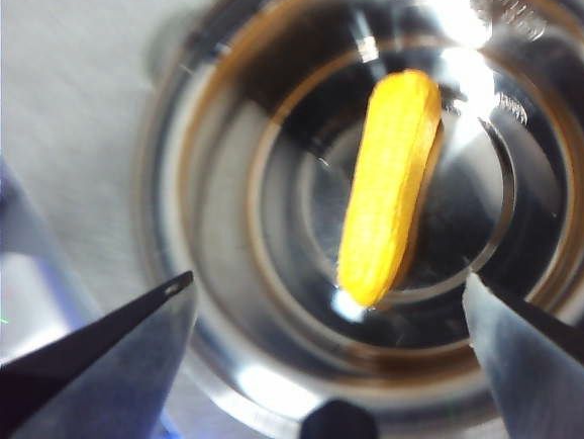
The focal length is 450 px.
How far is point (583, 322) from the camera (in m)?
0.174
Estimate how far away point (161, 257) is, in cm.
21.6
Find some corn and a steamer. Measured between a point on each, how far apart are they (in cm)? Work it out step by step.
Corn: at (389, 187), depth ~ 23.8 cm
Steamer: at (201, 206), depth ~ 24.1 cm
Gap in the image plane ~ 10.0 cm
Depth gap = 24.1 - 23.8 = 0.3 cm
Straight-line distance = sqrt(gap in the image plane**2 + depth gap**2) = sqrt(10.0**2 + 0.3**2) = 10.0 cm
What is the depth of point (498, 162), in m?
0.265
